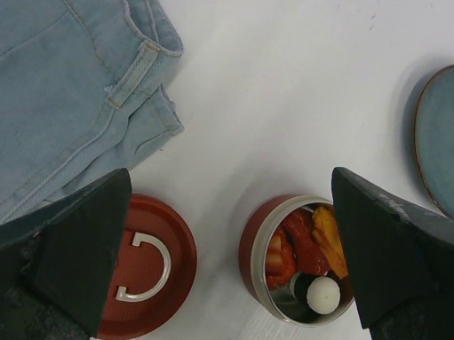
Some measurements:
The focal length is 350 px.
[request] Quick one: fingertip distance to the lunch box @ x=251, y=256? No need to be exact. Spell it out.
[reply] Eighteen centimetres.
[request] Tell me the sideways distance I'd have to cover to line up with the food @ x=300, y=235. No need to be exact. Spell it out.
[reply] Right six centimetres.
[request] how far left-right is the small white ball @ x=322, y=294 relative to the hand
No need to be exact. Spell it out.
[reply] Right eight centimetres.
